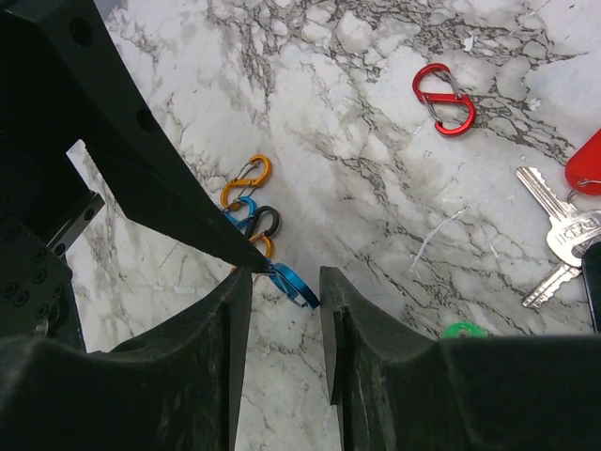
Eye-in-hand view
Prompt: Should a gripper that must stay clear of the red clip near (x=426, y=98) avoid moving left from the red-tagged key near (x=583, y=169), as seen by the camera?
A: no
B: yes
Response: B

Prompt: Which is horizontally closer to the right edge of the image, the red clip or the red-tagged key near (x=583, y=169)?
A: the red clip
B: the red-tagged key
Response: B

